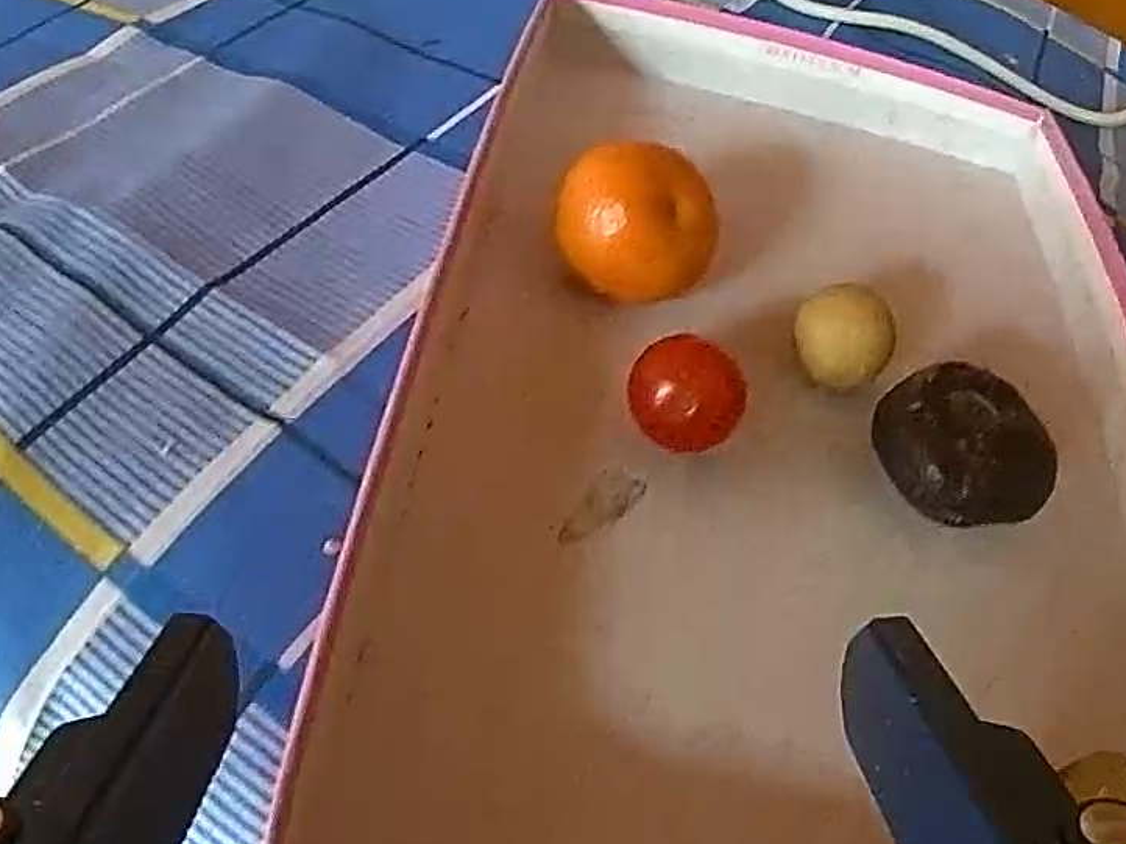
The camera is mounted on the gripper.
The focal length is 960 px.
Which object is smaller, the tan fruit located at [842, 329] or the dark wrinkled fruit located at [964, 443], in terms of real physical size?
The tan fruit
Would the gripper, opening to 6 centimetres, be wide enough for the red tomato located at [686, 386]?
Yes
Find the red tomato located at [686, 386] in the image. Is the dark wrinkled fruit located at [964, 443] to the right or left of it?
Right
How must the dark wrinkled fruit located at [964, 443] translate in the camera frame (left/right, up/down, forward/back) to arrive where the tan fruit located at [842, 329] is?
2.1 centimetres left, 2.6 centimetres up and 2.4 centimetres forward
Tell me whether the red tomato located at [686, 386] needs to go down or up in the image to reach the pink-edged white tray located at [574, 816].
Down
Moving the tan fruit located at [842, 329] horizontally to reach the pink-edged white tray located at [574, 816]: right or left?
Left
